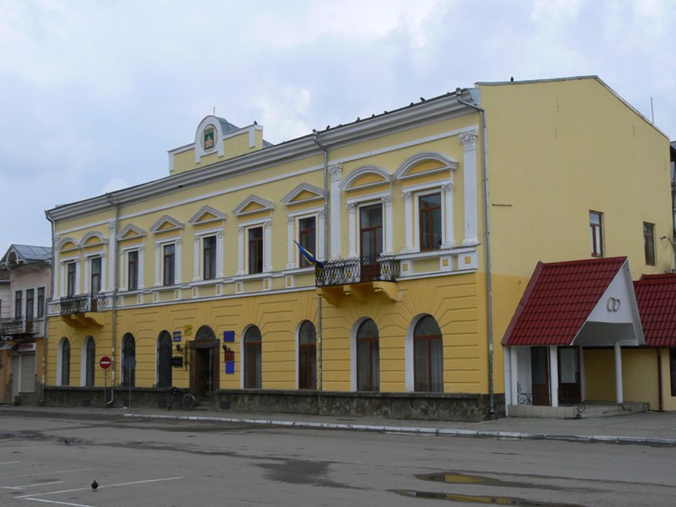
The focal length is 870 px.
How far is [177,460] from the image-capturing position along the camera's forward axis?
16.0 m

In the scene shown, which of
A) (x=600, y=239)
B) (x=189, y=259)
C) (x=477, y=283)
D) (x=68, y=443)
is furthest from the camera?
(x=189, y=259)

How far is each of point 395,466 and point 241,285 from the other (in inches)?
725

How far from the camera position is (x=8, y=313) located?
1815 inches

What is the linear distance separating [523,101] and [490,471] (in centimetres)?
1528

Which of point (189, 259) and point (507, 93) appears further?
point (189, 259)

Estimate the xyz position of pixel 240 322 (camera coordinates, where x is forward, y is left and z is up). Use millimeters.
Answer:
(32188, 3588, -2558)

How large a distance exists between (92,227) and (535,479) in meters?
31.5

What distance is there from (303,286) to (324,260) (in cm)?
139

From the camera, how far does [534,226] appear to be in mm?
26203

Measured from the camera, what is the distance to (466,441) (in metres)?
20.1

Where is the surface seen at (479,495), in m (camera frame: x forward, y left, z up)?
(11.19, -1.81, -3.09)

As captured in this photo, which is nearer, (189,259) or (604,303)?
(604,303)

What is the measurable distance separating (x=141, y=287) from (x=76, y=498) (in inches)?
1028

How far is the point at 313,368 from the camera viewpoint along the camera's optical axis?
29.3 metres

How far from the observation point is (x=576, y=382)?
27.6m

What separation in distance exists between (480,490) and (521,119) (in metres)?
16.7

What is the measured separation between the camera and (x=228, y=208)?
109ft

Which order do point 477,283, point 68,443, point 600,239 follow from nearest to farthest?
point 68,443
point 477,283
point 600,239

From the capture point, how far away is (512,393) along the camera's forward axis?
24781 mm

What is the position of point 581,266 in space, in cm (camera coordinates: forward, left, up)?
(2538, -708, -39)

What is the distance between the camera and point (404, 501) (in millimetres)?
10664

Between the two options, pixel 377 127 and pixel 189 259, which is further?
pixel 189 259
